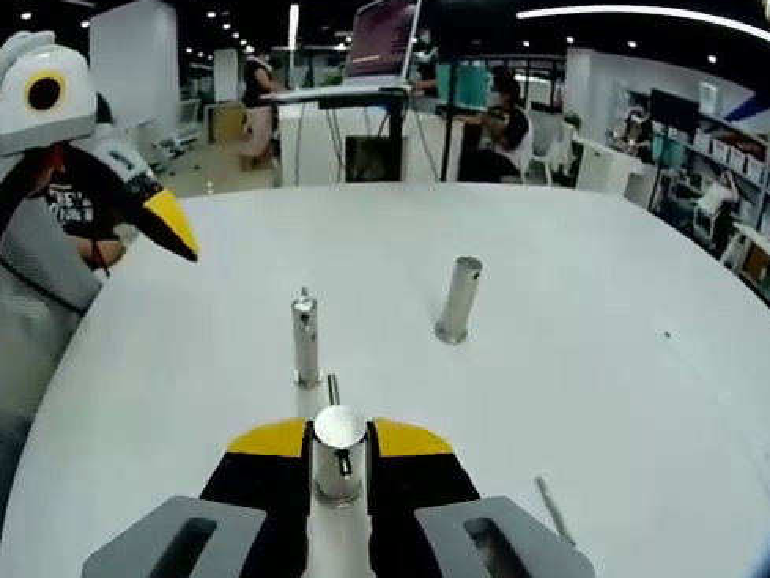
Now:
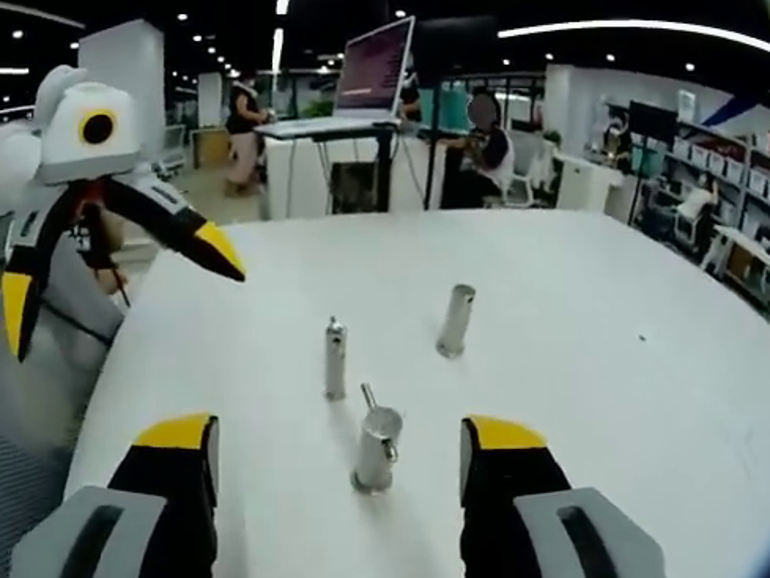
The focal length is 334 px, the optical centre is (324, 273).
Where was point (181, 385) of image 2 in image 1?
[145, 362]
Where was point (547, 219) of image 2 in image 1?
[565, 198]
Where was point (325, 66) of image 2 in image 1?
[342, 43]
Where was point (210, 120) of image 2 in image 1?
[226, 95]
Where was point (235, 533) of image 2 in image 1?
hidden
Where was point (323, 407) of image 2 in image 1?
[293, 395]
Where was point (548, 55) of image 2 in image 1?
[569, 38]
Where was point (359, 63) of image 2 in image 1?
[368, 31]
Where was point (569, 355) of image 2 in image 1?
[587, 347]
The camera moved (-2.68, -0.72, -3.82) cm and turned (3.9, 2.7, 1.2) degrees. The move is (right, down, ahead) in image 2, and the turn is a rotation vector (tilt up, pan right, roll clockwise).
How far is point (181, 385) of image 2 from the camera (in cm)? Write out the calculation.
Same point in image 1: (145, 362)
Lens distortion: too large to triangulate
Estimated depth ≈ 25.0 cm
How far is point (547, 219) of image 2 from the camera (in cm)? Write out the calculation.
Same point in image 1: (565, 198)
Lens distortion: too large to triangulate
Estimated depth ≈ 66.3 cm
